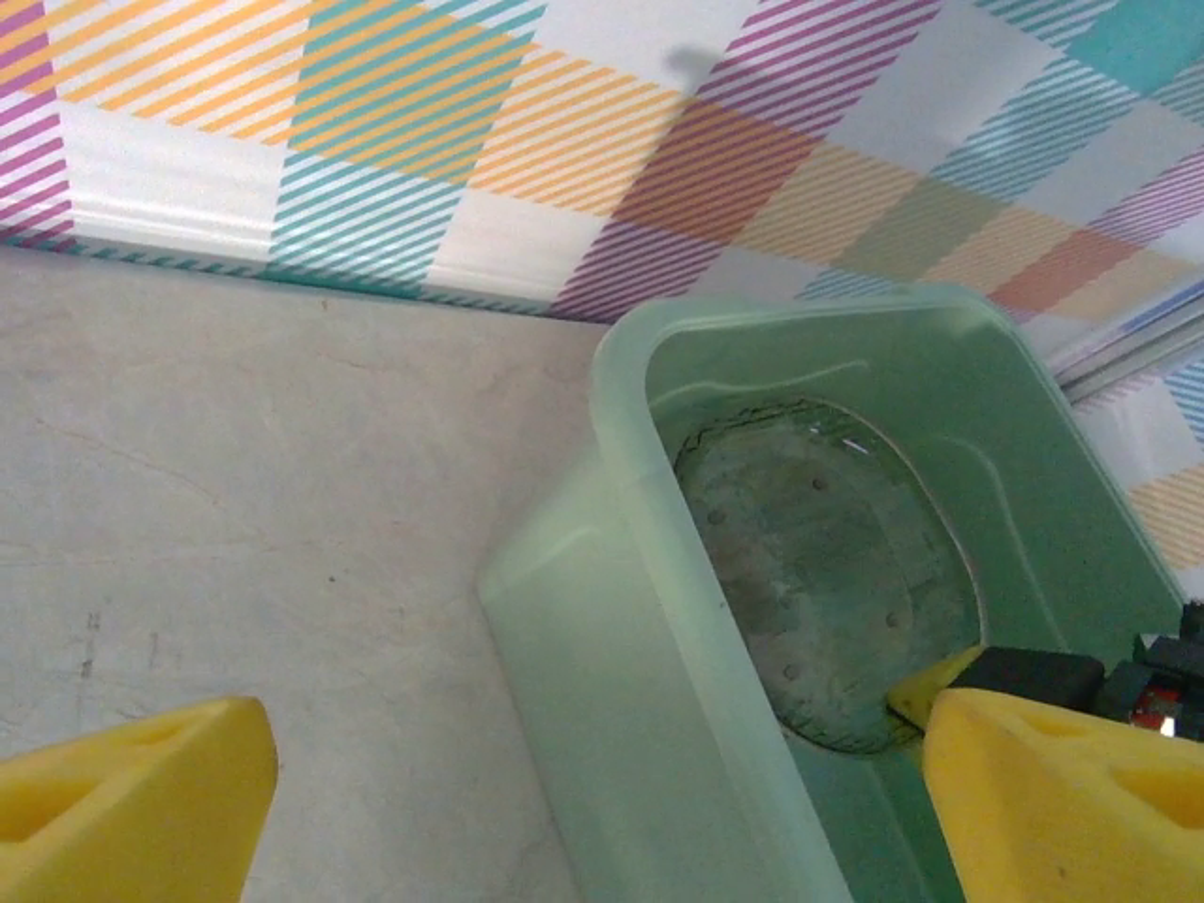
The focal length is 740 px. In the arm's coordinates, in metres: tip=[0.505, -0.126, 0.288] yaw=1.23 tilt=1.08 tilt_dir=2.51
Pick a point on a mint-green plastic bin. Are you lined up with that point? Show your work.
Mint-green plastic bin: at (683, 794)
Where the gripper would land if lowered straight down: (283, 854)
Offset right in the picture: about 0.098 m
Offset up in the picture: about 0.011 m
Picture right, in the arm's axes = (cos(yaw), sin(yaw)) = (cos(1.23), sin(1.23)) = (0.334, 0.942)
Picture up, in the arm's axes = (-sin(yaw), cos(yaw)) = (-0.942, 0.334)
Move = offset right * picture right + offset up * picture up = 0.098 * (0.334, 0.942) + 0.011 * (-0.942, 0.334) = (0.022, 0.096) m
Target = tip + move = (0.505, -0.126) + (0.022, 0.096) = (0.527, -0.030) m
Distance to move = sqrt(0.022^2 + 0.096^2) = 0.098 m
Lined up (within 0.02 m)? 0.098 >= 0.02, so no
